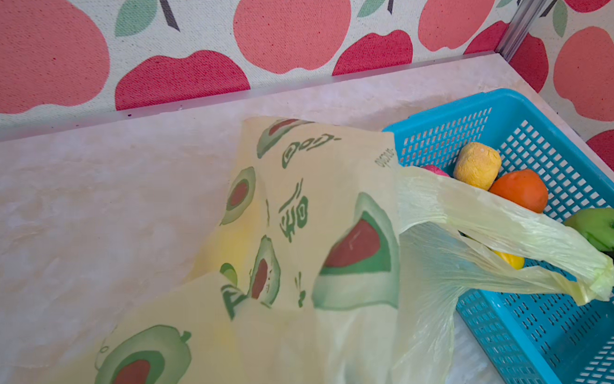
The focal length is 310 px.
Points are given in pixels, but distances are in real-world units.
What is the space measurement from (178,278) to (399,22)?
52.5 cm

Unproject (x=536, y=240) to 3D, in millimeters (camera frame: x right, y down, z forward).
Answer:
(130, 26, 158)

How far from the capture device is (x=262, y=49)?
0.51m

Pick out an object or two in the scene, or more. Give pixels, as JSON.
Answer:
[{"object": "small dark word", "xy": [385, 159]}, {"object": "green sign", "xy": [296, 215]}]

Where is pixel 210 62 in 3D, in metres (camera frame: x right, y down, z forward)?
(-0.133, -0.174, 0.492)

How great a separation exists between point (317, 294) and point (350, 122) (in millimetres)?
454

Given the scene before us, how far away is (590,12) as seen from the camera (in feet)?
1.77

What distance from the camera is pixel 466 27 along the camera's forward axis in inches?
24.73

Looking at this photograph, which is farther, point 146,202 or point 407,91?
point 407,91

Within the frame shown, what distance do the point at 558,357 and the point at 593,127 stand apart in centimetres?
49.9

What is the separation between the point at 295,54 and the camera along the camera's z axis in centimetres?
53.4

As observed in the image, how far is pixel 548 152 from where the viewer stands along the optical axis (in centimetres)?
39.0

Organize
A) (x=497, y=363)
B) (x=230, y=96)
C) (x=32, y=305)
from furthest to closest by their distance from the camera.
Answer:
(x=230, y=96) → (x=32, y=305) → (x=497, y=363)

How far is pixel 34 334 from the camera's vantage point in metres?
0.32

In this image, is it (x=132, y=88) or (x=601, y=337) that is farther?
(x=132, y=88)

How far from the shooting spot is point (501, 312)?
0.25 metres

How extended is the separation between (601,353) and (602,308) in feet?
0.24

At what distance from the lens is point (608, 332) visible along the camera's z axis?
0.34m
